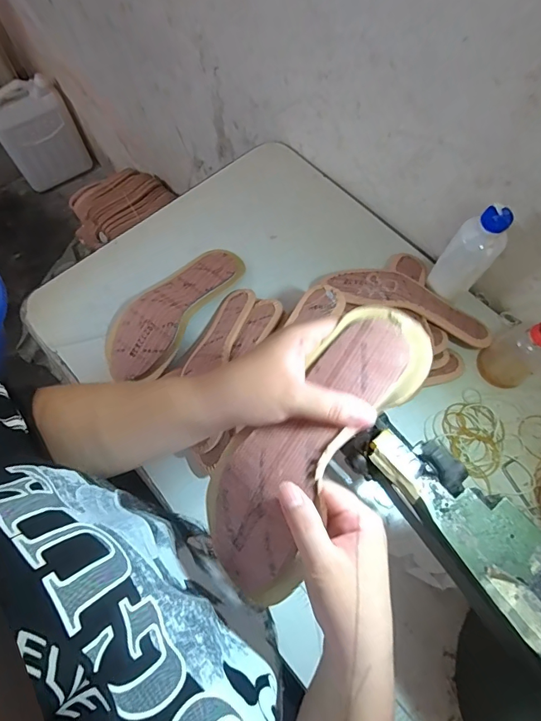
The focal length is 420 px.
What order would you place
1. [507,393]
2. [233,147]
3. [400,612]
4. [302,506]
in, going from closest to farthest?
[302,506]
[400,612]
[507,393]
[233,147]

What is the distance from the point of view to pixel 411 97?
0.508 m

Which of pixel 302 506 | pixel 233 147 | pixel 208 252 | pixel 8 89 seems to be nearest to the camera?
pixel 302 506

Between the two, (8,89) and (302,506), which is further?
(8,89)

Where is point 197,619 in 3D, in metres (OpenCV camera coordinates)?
(-0.047, 0.167, 0.271)

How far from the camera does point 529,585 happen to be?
0.321 m

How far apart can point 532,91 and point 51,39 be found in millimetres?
1379

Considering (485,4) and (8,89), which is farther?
(8,89)

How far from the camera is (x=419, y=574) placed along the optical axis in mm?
485

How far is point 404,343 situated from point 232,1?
62.9 centimetres

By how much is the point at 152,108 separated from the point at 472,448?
1085 millimetres

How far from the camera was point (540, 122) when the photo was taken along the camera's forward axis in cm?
42.0

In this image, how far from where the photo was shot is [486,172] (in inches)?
19.62

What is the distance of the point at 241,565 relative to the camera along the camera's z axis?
0.336 metres

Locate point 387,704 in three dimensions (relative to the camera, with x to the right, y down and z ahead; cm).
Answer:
(7.5, 22.1, 27.0)

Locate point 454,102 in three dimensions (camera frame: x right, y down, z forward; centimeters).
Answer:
(20.8, -29.3, 47.6)

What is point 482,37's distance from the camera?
0.412 m

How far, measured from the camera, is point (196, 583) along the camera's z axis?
34.4 cm

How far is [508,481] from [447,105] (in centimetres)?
45.7

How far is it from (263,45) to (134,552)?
0.707 m

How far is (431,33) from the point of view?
443 mm

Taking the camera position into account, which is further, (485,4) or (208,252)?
(208,252)

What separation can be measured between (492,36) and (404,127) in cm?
14.4
